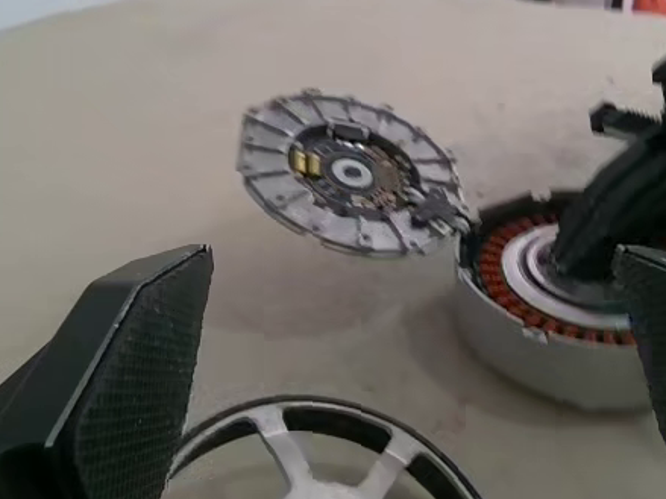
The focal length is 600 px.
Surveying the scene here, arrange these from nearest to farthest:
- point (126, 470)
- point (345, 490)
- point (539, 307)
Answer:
point (126, 470)
point (345, 490)
point (539, 307)

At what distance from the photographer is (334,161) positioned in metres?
0.229

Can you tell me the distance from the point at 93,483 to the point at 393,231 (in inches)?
6.04

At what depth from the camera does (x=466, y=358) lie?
0.664 feet

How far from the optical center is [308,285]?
0.775 ft

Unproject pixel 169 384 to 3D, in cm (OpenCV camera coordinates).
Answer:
(-2.2, 1.8, 8.4)

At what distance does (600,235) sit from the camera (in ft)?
0.646

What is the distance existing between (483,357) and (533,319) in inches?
0.87

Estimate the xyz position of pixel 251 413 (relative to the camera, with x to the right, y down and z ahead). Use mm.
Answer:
(-21, 42, 157)

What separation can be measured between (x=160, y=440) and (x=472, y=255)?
0.151 metres

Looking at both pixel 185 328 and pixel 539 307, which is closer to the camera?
pixel 185 328

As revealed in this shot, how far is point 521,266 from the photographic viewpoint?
0.670 ft

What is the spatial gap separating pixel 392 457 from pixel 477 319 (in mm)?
59

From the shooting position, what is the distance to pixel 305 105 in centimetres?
24.2

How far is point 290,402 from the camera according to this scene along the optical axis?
0.544 feet

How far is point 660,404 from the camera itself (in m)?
0.087

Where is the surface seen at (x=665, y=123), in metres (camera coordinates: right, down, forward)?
(0.121, -0.046, 0.210)

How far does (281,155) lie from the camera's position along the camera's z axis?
219mm

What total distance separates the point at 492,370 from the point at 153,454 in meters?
0.140

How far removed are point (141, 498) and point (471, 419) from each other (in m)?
0.125

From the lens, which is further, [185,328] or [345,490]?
[345,490]

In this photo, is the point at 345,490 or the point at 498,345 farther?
the point at 498,345

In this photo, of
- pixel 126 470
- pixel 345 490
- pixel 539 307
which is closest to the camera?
pixel 126 470
